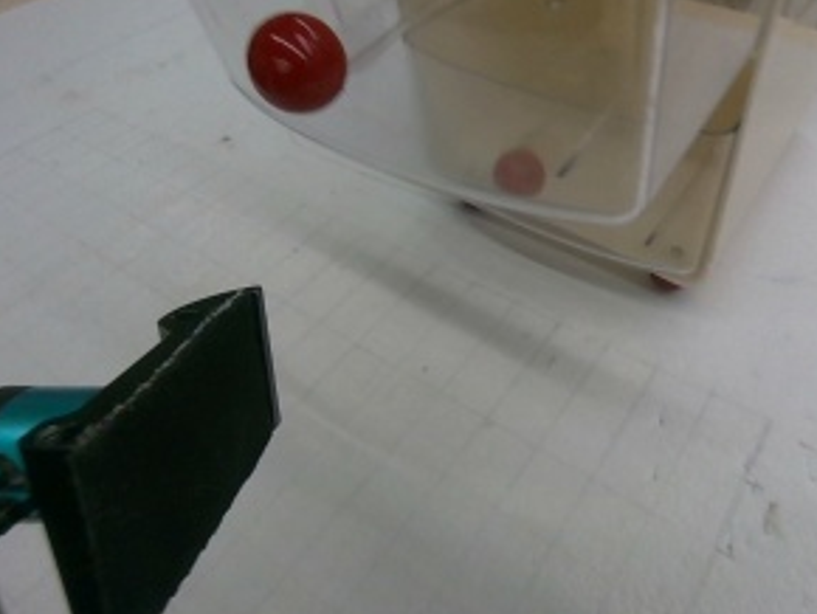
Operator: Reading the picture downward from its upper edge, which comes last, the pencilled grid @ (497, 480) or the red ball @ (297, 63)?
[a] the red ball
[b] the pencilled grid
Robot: b
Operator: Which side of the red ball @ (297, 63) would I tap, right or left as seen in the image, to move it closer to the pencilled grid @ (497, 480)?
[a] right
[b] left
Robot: b
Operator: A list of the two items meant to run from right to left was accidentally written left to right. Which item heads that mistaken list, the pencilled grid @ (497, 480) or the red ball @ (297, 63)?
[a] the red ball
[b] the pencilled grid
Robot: a
